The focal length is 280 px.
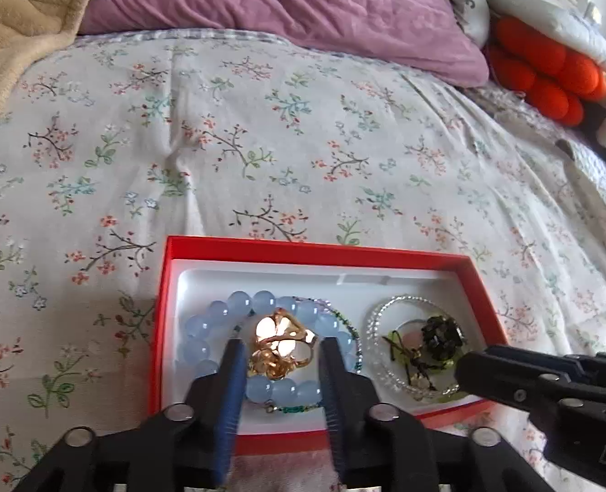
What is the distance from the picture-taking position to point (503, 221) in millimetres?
318

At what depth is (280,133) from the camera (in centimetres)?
29.4

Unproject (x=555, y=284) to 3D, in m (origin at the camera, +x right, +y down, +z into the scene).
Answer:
(0.274, 0.039, 0.280)

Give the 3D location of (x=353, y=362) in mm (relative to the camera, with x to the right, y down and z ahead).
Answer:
(24, 54, 147)

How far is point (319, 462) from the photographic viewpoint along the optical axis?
0.143m

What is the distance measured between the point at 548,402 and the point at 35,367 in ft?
0.763

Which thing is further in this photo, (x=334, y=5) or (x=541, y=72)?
(x=541, y=72)

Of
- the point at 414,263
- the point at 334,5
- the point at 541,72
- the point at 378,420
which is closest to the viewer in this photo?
the point at 378,420

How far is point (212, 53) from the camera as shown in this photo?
328 millimetres

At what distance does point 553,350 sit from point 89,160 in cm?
44.1

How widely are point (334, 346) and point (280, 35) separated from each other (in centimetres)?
51.0

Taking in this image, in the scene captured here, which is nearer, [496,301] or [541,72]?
[496,301]

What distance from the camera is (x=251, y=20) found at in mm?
439

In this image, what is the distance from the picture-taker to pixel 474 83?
599 mm

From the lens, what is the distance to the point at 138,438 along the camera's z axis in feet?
0.206

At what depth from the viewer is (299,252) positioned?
0.549ft

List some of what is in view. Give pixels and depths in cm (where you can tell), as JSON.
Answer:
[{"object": "pale blue bead bracelet", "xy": [213, 319]}, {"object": "gold ornament", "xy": [281, 351], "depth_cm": 13.9}, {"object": "orange plush", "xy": [546, 69]}, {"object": "black ornament", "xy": [443, 332], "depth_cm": 16.4}, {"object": "red box", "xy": [313, 252], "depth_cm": 16.9}, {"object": "clear bead bracelet", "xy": [404, 303]}]

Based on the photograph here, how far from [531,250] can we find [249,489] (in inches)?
13.67
